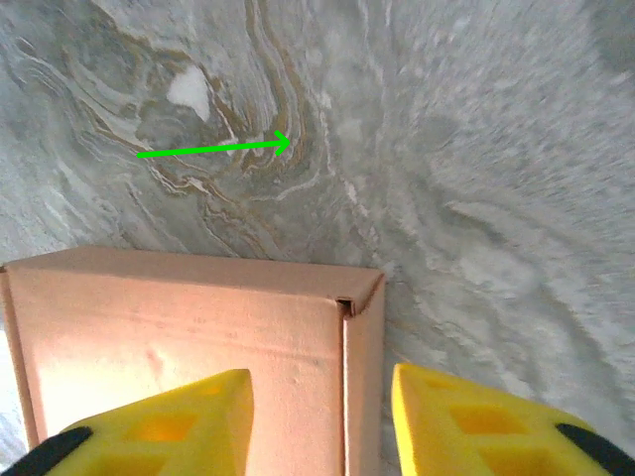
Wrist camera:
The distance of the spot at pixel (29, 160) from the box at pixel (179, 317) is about 13.8 centimetres.
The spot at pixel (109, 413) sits 7.0 centimetres from the camera.
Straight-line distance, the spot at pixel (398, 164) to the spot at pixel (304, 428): 9.1 centimetres.
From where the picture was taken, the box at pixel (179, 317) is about 12.7 centimetres away.
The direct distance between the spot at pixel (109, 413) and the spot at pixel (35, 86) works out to 18.2 centimetres.
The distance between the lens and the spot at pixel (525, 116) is 11.7 centimetres.
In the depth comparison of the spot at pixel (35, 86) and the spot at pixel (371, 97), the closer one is the spot at pixel (371, 97).
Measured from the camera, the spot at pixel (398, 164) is 13.3 centimetres away.
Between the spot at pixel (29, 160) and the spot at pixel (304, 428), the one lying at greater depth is the spot at pixel (29, 160).
